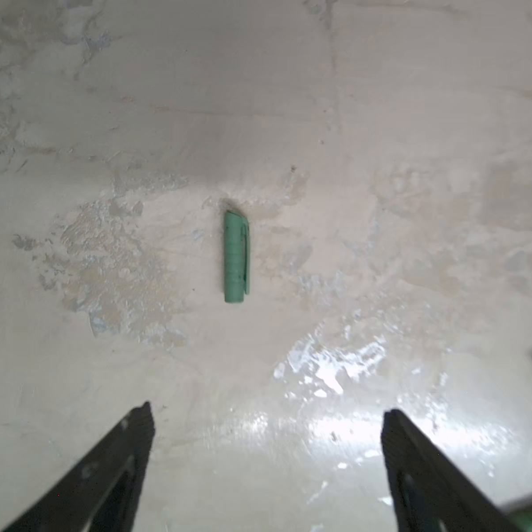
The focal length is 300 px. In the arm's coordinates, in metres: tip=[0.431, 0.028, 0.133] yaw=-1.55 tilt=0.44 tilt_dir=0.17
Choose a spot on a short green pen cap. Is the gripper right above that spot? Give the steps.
Short green pen cap: pixel (236, 255)
Spot straight below the gripper: (274, 328)
Offset right in the picture ≈ -0.024 m
Offset up in the picture ≈ 0.049 m
Picture right, in the arm's axes = (cos(yaw), sin(yaw)) = (cos(-1.55), sin(-1.55)) = (0.021, -1.000)
Picture up, in the arm's axes = (-sin(yaw), cos(yaw)) = (1.000, 0.021)
Move = offset right × picture right + offset up × picture up = -0.024 × (0.021, -1.000) + 0.049 × (1.000, 0.021) = (0.048, 0.025) m
New position = tip + move = (0.431, 0.028) + (0.048, 0.025) = (0.479, 0.053) m
Length of the move = √(0.048² + 0.025²) = 0.054 m
Lined up (within 0.02 m)? 0.054 ≥ 0.02, so no
